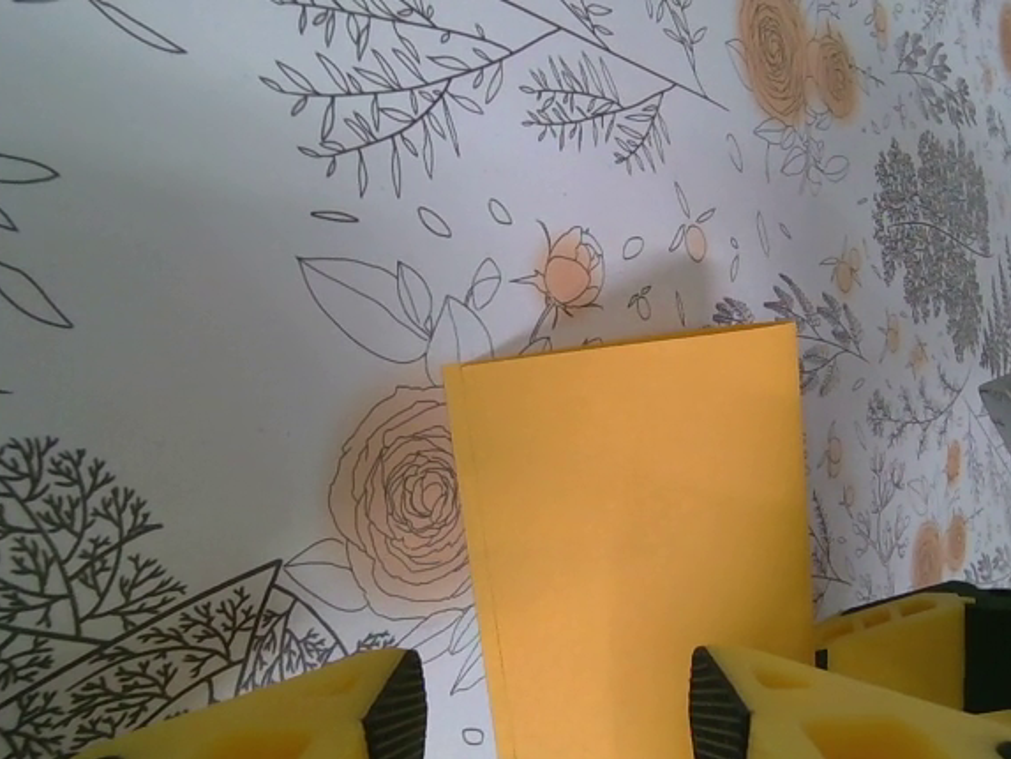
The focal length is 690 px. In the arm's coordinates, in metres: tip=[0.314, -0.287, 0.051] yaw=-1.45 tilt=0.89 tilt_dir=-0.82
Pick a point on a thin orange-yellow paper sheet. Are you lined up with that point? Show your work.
Thin orange-yellow paper sheet: pixel (634, 472)
Where the gripper would land if lowered straight down: (413, 629)
Offset right in the image ~ 0.046 m
Offset up in the image ~ 0.026 m
Image right, in the arm's axes = (cos(yaw), sin(yaw)) = (cos(-1.45), sin(-1.45)) = (0.121, -0.993)
Image up, in the arm's axes = (-sin(yaw), cos(yaw)) = (0.993, 0.121)
Move = offset right * image right + offset up * image up = 0.046 * (0.121, -0.993) + 0.026 * (0.993, 0.121) = (0.031, -0.043) m
Target = tip + move = (0.314, -0.287) + (0.031, -0.043) = (0.345, -0.330) m
Distance to move = sqrt(0.031**2 + (-0.043)**2) = 0.053 m
Lined up (within 0.02 m)? 0.053 >= 0.02, so no
